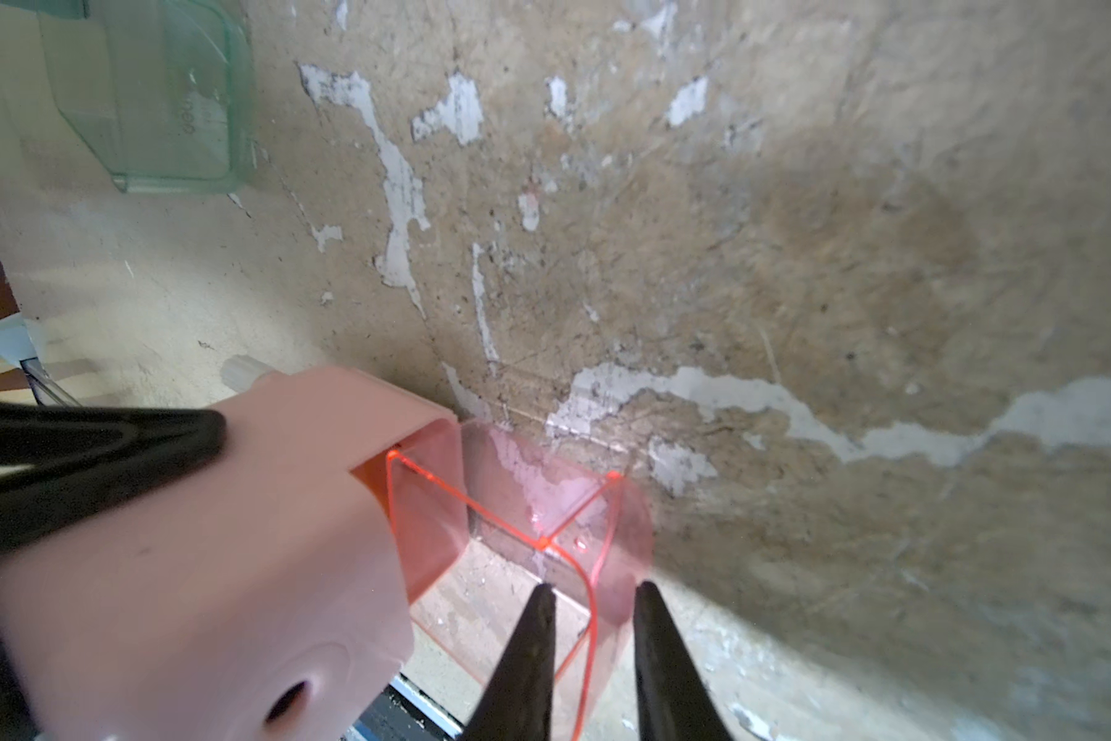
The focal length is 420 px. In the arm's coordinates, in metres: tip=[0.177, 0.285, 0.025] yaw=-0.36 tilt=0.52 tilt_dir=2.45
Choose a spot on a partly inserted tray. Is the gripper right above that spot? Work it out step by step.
Partly inserted tray: at (605, 544)
Going straight down, the gripper lands at: (624, 555)
Error right in the picture ≈ -0.006 m
Error up in the picture ≈ 0.001 m
Picture right, in the arm's axes = (cos(yaw), sin(yaw)) = (cos(-0.36), sin(-0.36)) = (0.936, -0.352)
Picture up, in the arm's axes = (-sin(yaw), cos(yaw)) = (0.352, 0.936)
Move = error right × picture right + error up × picture up = -0.006 × (0.936, -0.352) + 0.001 × (0.352, 0.936) = (-0.005, 0.003) m
Goal = tip + move = (0.177, 0.285) + (-0.005, 0.003) = (0.172, 0.288) m
Length of the move = √((-0.005)² + 0.003²) = 0.006 m
Lined up (within 0.02 m)? 0.006 < 0.02, so yes
